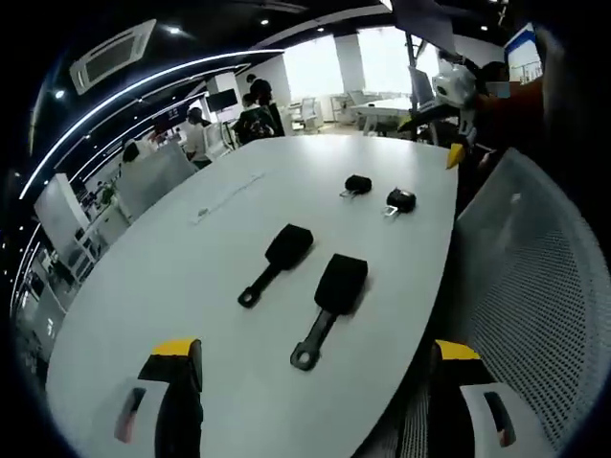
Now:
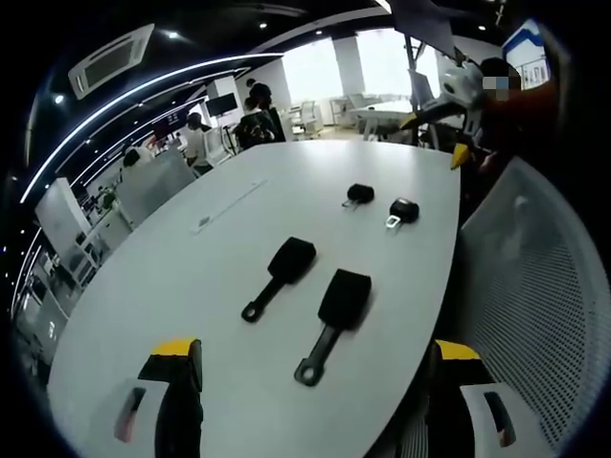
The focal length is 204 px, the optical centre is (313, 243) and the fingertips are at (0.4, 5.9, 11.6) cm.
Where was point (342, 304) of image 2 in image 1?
[339, 289]
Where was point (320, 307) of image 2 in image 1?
[316, 291]
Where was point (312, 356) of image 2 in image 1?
[308, 341]
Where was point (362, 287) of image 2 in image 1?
[358, 273]
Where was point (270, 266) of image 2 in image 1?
[267, 253]
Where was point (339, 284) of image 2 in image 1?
[335, 269]
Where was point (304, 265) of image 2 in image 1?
[301, 252]
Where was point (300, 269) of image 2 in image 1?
[297, 256]
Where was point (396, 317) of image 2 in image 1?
[392, 302]
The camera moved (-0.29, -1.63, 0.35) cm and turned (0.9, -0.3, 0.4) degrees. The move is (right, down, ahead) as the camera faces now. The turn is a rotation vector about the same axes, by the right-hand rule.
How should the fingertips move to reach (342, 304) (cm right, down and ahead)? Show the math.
In image 1: (339, 289)
Lens distortion: too large to triangulate
Depth ≈ 23.4 cm
Right of the camera ≈ 3.5 cm
Down from the camera ≈ 7.4 cm
Offset = (right, down, depth) − fingertips = (3.5, 7.4, 23.4) − (0.4, 5.9, 11.6) = (3.1, 1.5, 11.8) cm
Between the fingers? no
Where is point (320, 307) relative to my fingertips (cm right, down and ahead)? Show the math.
In image 1: (316, 291)
Lens distortion: too large to triangulate
Depth ≈ 24.6 cm
Right of the camera ≈ 0.9 cm
Down from the camera ≈ 8.0 cm
Offset = (right, down, depth) − fingertips = (0.9, 8.0, 24.6) − (0.4, 5.9, 11.6) = (0.5, 2.1, 13.0) cm
Between the fingers? no
